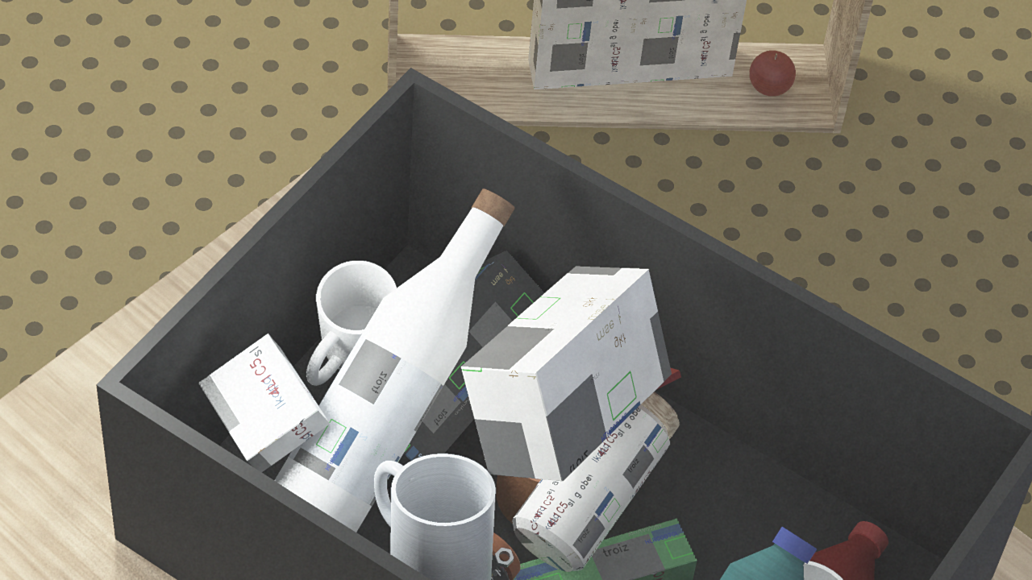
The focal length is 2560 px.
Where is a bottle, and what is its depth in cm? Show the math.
Pixel: (394, 374)
Opposite edges: (366, 327), (448, 376)
Apparent size = √((448 - 366)² + (376 - 327)²) = 96 px
Real size ≈ 7.5 cm
Depth = focal length · real size / apparent size = 2560 · 7.5 / 96 = 200.0 cm
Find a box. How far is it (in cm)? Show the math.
Pixel: (567, 372)
Opposite edges: (520, 316), (617, 427)
Apparent size = √((617 - 520)² + (427 - 316)²) = 147 px
Real size ≈ 11.1 cm
Depth = focal length · real size / apparent size = 2560 · 11.1 / 147 = 193.3 cm
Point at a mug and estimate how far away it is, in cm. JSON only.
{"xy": [345, 312], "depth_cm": 214.3}
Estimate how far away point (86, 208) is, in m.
3.472
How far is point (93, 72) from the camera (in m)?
3.620
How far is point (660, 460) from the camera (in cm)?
216.1
